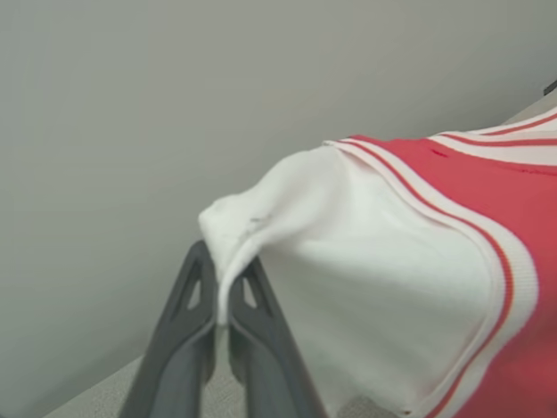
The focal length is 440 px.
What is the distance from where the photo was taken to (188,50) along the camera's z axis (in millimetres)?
471

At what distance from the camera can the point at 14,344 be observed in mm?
546

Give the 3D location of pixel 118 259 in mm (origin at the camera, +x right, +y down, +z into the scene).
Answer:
(-216, 69, 563)

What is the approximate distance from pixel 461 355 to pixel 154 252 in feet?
1.609

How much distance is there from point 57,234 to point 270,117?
0.308 meters

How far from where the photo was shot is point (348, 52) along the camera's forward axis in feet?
1.925

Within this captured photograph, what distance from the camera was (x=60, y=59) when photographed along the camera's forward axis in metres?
0.403

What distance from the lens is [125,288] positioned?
594 mm

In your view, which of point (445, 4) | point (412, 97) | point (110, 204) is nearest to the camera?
point (110, 204)

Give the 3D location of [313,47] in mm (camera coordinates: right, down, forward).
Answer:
(41, -198, 555)

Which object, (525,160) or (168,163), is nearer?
(525,160)

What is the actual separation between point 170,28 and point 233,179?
0.706 ft

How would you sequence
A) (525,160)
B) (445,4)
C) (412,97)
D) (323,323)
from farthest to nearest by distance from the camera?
(412,97)
(445,4)
(525,160)
(323,323)

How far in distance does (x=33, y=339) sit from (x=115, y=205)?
0.777 feet

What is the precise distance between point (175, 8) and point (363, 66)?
0.276 metres

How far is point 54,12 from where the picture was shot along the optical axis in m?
0.382

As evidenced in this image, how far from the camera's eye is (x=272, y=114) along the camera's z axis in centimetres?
57.4

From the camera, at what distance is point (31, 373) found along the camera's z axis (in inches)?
23.12

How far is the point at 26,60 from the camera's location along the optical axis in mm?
388

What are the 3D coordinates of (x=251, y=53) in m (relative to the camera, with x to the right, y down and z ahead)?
(-0.032, -0.181, 0.513)

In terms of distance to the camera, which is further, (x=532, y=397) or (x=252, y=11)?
(x=252, y=11)

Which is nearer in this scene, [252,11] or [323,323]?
[323,323]

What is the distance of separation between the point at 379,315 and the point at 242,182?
0.472 m
